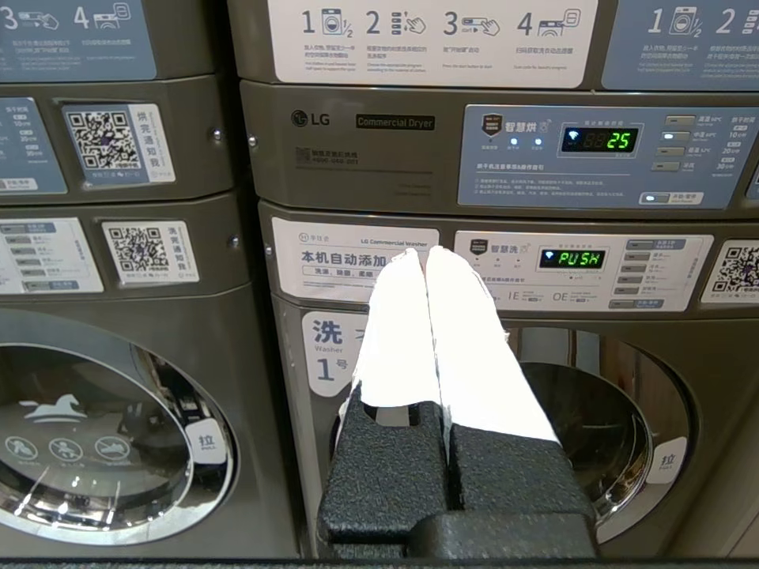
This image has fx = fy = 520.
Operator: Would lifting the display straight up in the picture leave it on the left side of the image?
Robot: no
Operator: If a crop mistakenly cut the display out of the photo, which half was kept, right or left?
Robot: left
